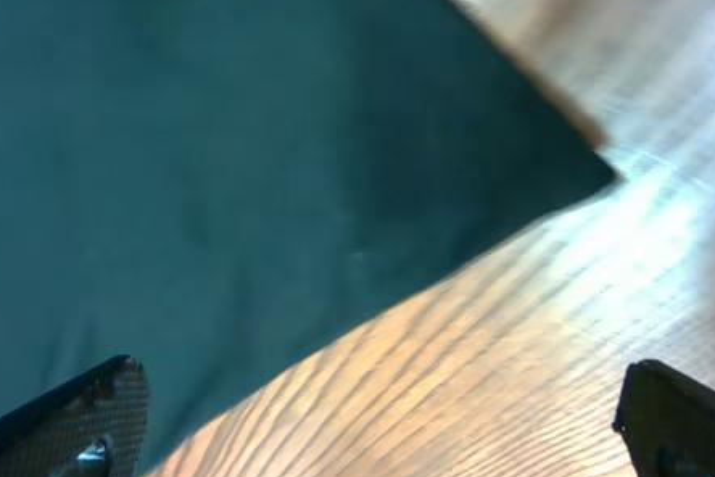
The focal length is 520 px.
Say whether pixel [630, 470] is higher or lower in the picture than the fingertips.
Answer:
lower
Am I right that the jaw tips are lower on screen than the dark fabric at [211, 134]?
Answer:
yes
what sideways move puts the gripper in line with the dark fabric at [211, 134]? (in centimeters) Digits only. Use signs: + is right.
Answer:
-6
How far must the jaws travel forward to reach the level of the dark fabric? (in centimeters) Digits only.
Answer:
10
